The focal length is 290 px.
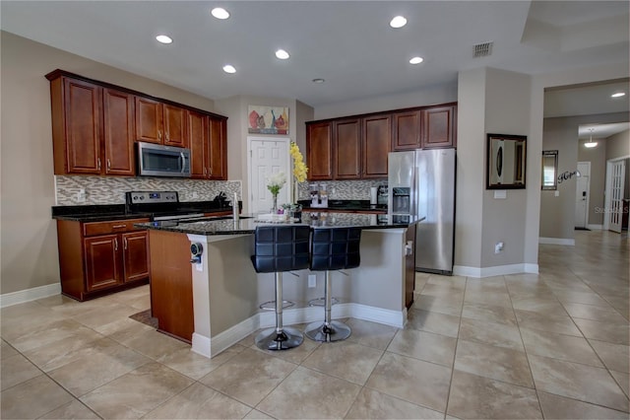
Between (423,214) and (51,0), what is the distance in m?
4.47

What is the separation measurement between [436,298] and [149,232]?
292 cm

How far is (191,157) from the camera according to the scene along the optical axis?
454cm

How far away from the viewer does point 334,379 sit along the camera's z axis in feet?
6.06

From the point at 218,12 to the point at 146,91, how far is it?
84.1 inches

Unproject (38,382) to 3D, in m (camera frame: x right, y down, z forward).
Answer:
(-1.73, 1.07, 1.84)

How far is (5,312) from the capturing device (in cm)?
288

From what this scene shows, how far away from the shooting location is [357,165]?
16.7 ft

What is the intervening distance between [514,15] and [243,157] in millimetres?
3877

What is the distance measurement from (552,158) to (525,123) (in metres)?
3.15

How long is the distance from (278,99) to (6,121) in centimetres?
340

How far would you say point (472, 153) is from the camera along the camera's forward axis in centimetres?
397

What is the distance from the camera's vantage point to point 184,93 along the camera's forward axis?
4.69m

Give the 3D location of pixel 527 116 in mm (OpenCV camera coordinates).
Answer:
(2927, -1283, 4051)

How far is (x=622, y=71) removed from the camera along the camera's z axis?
3654mm

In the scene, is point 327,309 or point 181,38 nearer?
point 327,309

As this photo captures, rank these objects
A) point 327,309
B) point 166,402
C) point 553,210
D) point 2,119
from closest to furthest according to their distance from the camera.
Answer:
point 166,402 → point 327,309 → point 2,119 → point 553,210

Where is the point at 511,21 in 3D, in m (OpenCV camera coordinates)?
(1.88, -1.81, 2.81)

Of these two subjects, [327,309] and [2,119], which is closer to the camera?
[327,309]

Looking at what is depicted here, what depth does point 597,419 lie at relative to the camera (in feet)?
4.94

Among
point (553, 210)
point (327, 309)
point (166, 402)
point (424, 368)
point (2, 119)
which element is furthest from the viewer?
point (553, 210)

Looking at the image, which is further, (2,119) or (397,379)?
(2,119)

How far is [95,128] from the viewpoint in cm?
343
